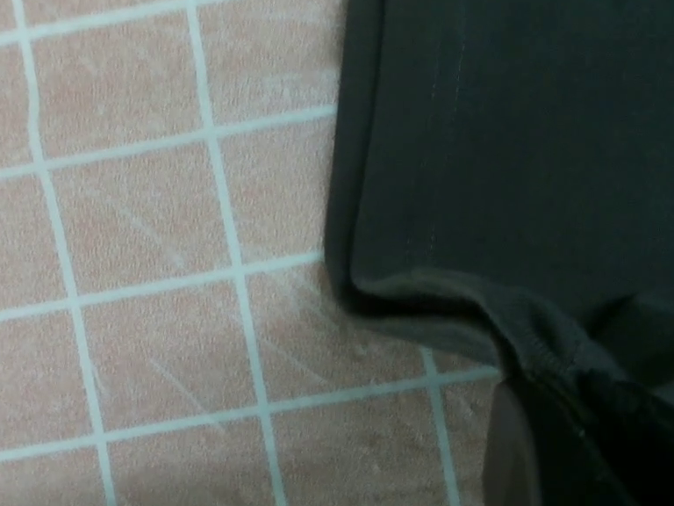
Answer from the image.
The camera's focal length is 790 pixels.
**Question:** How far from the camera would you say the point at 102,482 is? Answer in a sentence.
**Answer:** In this image, the depth of the point at 102,482 is roughly 8.9 in.

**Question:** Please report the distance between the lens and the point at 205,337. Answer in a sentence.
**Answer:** Measured from the camera, the point at 205,337 is 8.8 in away.

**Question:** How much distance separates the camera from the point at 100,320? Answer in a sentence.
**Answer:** The point at 100,320 sits 8.8 in from the camera.

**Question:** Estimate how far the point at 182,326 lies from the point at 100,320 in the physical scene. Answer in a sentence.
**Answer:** Measured point to point, the point at 100,320 and the point at 182,326 are 0.9 in apart.

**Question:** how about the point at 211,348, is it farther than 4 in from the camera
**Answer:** Yep.

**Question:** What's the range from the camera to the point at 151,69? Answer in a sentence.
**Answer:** The image puts the point at 151,69 at a depth of 8.6 in.

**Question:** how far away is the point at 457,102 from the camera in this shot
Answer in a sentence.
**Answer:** From the viewpoint of this photo, the point at 457,102 is 8.5 in away.

